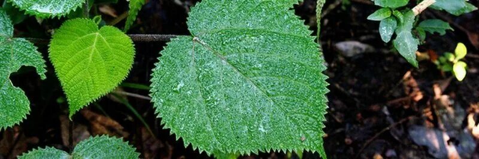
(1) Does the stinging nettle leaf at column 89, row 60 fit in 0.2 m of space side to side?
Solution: yep
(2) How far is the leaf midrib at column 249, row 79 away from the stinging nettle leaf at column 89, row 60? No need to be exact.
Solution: 0.19 m
